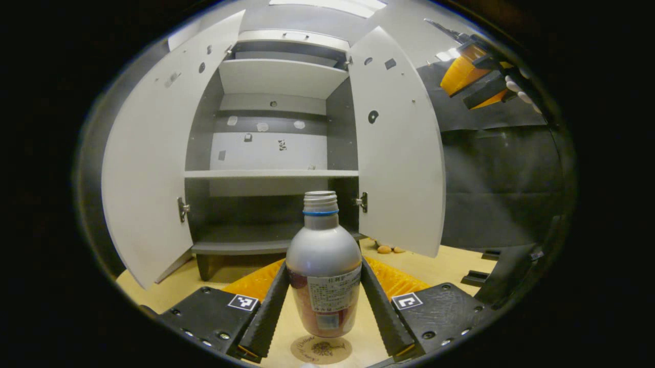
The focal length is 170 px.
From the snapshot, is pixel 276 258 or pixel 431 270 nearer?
pixel 431 270

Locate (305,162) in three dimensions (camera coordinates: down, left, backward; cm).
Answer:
(-11.0, 8.6, -64.9)

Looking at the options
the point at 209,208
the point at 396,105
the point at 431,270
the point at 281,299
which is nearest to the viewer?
the point at 281,299

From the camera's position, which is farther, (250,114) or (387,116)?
(250,114)

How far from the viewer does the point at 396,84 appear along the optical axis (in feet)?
0.89

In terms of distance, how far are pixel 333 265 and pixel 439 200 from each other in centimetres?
22.7

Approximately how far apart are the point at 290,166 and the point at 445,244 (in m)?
1.05

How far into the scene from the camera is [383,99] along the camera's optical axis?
1.056 ft

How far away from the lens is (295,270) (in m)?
0.10

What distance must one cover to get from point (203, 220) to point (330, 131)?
0.60 meters

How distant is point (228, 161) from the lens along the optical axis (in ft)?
1.73

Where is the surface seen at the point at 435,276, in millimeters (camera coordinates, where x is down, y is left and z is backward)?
(302, -320, -329)

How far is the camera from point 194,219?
318 millimetres

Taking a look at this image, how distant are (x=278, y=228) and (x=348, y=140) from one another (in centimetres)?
40.0

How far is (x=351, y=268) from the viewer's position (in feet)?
0.32

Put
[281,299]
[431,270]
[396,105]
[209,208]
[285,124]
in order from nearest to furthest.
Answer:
1. [281,299]
2. [396,105]
3. [431,270]
4. [209,208]
5. [285,124]

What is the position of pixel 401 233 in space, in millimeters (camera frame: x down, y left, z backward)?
(113, -157, -302)

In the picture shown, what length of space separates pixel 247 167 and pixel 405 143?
52.5 cm

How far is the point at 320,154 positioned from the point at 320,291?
0.63 meters

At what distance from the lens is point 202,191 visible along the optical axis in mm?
411

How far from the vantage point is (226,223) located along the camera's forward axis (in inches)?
19.95

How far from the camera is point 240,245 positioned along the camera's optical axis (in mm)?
344
